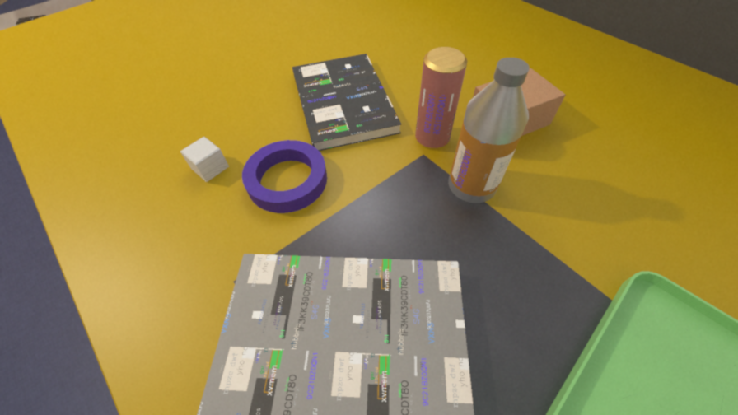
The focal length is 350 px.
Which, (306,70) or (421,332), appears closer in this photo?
(421,332)

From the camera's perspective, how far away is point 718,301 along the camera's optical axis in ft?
1.247

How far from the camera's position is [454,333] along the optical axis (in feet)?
1.126

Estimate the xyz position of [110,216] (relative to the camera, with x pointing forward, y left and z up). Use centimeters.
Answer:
(46.4, 34.4, -1.3)

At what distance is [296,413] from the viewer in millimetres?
307

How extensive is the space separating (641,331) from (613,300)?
36 millimetres

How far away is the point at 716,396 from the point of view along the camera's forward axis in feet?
1.067

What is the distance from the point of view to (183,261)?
42.4cm

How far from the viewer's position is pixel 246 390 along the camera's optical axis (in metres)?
0.318

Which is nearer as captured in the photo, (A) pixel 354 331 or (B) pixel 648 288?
(A) pixel 354 331

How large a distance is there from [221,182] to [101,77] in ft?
1.268

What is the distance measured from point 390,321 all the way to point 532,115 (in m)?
0.362

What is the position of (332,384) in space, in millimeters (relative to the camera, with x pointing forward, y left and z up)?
(320, 34, -162)

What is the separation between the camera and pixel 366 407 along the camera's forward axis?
30.8 centimetres

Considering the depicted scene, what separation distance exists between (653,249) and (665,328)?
10.1 centimetres

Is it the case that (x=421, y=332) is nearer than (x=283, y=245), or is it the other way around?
(x=421, y=332)

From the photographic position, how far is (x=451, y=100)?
0.451m

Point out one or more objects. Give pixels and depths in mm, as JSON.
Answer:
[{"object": "bottle", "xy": [490, 133], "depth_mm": 367}, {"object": "cube", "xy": [205, 158], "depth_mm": 471}, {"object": "can", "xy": [439, 95], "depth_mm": 443}, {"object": "book", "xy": [344, 102], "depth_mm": 562}]
